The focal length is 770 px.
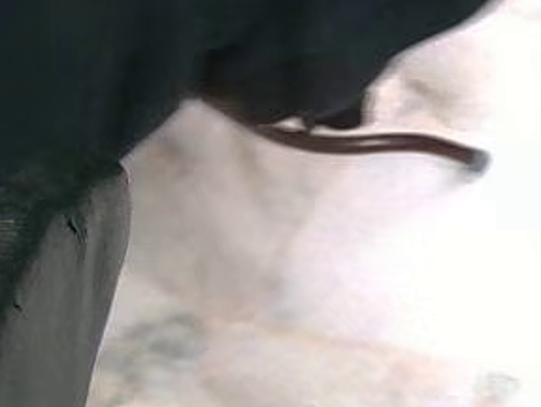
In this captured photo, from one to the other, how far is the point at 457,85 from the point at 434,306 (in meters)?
0.295

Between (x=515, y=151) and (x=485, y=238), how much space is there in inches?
4.77

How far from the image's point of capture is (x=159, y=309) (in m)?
0.868

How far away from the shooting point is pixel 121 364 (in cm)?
84.3

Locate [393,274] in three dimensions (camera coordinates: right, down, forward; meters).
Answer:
(0.137, 0.077, 0.846)

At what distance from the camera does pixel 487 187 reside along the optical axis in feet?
2.873

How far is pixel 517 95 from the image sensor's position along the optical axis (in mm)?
928

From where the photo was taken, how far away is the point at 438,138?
850 mm

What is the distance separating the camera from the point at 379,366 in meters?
0.801

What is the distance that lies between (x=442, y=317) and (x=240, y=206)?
0.268 meters

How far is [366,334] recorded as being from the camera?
82.0 centimetres

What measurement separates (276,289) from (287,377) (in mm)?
99

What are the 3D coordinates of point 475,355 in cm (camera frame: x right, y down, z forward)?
(21.4, 15.6, 79.1)

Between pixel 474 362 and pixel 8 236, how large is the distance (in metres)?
0.768

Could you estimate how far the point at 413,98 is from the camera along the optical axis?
94.9cm

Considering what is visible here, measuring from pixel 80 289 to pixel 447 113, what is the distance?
0.890 meters

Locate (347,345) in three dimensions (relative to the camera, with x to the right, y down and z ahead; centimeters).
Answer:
(8.3, 14.9, 81.6)

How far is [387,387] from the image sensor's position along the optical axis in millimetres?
789
